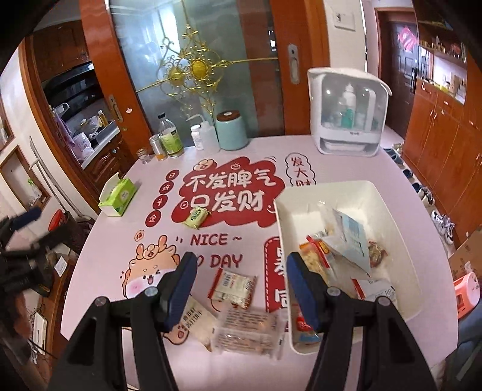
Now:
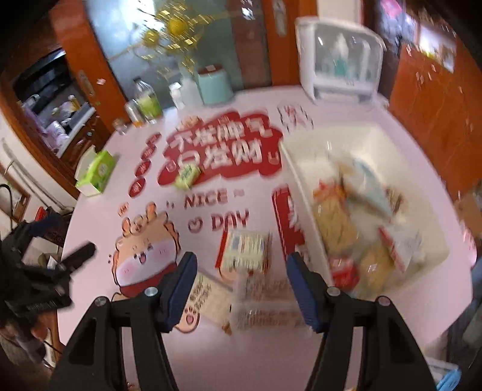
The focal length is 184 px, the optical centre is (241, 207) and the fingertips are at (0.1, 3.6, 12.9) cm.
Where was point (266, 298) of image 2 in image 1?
[242, 328]
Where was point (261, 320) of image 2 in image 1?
[235, 344]
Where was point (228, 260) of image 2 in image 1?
[218, 293]
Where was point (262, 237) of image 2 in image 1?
[248, 279]
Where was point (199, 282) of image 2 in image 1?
[192, 307]
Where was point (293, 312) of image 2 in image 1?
[261, 341]
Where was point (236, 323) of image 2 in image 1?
[215, 343]
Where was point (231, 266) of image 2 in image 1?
[220, 298]
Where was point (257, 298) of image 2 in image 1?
[235, 326]
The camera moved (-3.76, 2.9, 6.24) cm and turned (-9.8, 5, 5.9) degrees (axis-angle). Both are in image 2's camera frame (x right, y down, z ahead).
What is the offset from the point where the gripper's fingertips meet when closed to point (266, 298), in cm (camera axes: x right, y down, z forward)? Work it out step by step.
Match in image 1: (242, 328)
Lens distortion: noticeable, but triangulation still works here
Corrected for the turn = (242, 328) rotated by (9.8, -5, -5.9) degrees = (236, 287)
Disparity in x = 236 - 266 = -30 px
Pixels from centre = 236 - 241 = -5 px
Depth = (focal length * move right - pixels from centre * move ahead) / disparity = (184 * (-3.76) - (-5) * 6.24) / (-30) = (-691.84 - (-31.2)) / (-30) = -660.64 / (-30) = 22.0 cm
Right of the camera: about 3.3 cm
Down from the camera: about 12.1 cm
From the fingertips = (right, down, depth) - fingertips = (3.3, 12.1, 22.0) - (0.1, 3.6, 12.9) = (3.2, 8.5, 9.1) cm
Would the fingertips close on that exact spot? no
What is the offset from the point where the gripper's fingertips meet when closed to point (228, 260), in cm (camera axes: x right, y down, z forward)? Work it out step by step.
Match in image 1: (218, 293)
Lens distortion: small
Corrected for the turn = (218, 293) rotated by (9.8, -5, -5.9) degrees = (210, 261)
Disparity in x = 210 - 228 = -18 px
Pixels from centre = 210 - 241 = -31 px
Depth = (focal length * move right - pixels from centre * move ahead) / disparity = (184 * (-3.76) - (-31) * 6.24) / (-18) = (-691.84 - (-193.44)) / (-18) = -498.4 / (-18) = 27.7 cm
Right of the camera: about -2.1 cm
Down from the camera: about 8.3 cm
From the fingertips = (right, down, depth) - fingertips = (-2.1, 8.3, 27.7) - (0.1, 3.6, 12.9) = (-2.2, 4.7, 14.8) cm
Would the fingertips close on that exact spot? no
